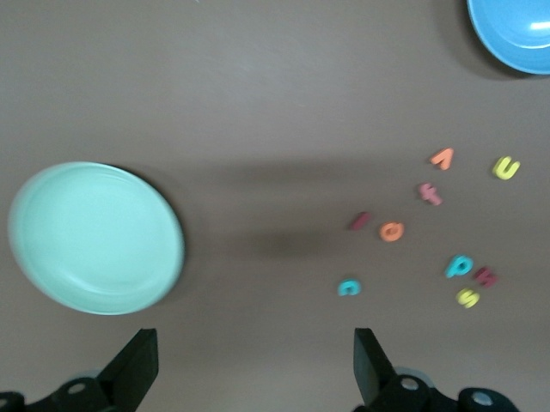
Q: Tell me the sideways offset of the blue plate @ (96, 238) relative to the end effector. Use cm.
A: left by 22.0
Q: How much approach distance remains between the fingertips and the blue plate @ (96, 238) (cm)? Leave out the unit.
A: 25.7
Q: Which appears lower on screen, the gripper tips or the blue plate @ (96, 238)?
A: the gripper tips
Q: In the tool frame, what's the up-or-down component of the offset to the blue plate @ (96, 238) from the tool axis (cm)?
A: up by 0.4
